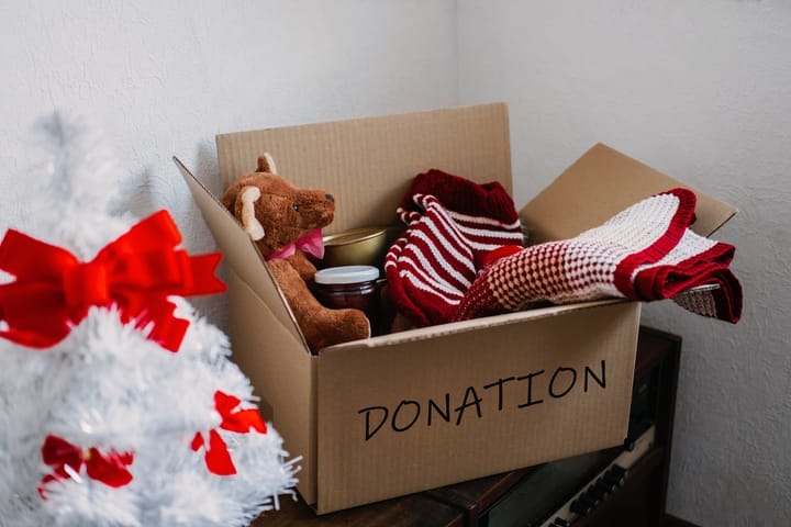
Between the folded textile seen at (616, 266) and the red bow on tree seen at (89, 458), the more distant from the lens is the folded textile.
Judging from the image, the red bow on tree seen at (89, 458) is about 0.076 metres long.
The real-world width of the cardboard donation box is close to 0.430 metres.
